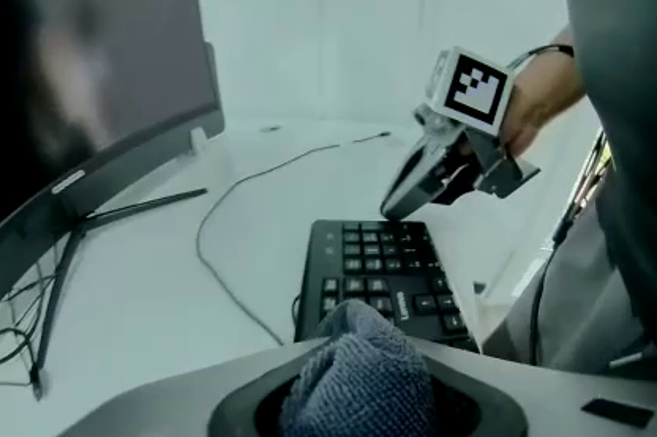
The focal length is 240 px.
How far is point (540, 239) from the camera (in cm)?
79.7
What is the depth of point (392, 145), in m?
0.53
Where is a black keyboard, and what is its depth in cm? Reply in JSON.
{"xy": [386, 265], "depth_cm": 21.7}
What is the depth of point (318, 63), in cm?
62.6
